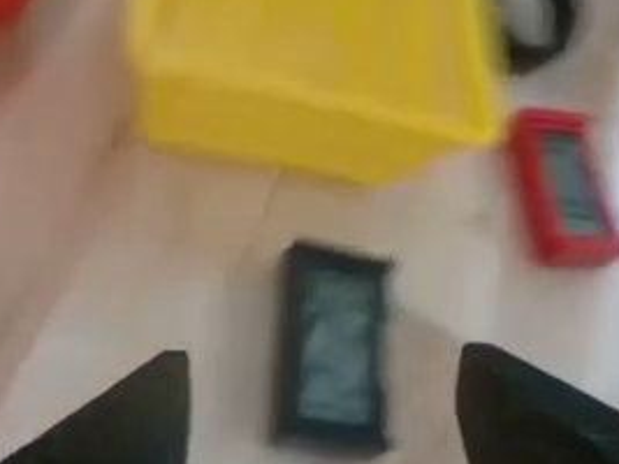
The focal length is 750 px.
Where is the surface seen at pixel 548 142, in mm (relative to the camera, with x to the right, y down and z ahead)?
(94, -35, 305)

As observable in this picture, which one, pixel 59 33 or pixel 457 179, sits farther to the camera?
pixel 457 179

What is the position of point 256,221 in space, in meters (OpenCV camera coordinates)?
(-0.018, -0.003, 0.253)

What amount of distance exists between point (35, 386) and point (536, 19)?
10.85 inches

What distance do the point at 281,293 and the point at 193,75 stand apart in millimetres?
77

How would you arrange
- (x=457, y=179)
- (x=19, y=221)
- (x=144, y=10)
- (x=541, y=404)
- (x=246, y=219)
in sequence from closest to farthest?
(x=541, y=404)
(x=144, y=10)
(x=19, y=221)
(x=246, y=219)
(x=457, y=179)

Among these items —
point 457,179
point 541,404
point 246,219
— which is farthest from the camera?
point 457,179

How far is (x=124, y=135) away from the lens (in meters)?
0.25

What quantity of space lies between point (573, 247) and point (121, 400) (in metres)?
0.24

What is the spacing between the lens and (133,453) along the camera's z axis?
0.07 metres

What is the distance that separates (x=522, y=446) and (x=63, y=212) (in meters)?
0.18

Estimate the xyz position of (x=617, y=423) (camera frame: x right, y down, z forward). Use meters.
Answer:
(0.032, 0.020, 0.081)

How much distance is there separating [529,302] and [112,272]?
153 mm

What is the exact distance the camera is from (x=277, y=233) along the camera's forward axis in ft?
0.83

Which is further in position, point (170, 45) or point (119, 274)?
point (170, 45)

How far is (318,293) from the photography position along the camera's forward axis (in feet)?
0.76

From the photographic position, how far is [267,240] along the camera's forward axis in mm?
252

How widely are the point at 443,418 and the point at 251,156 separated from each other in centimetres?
10.7

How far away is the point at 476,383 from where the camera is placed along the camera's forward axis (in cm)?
10.0

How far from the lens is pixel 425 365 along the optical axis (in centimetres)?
25.4

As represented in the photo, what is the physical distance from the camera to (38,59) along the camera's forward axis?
0.813 feet

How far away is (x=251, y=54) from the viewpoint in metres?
0.28
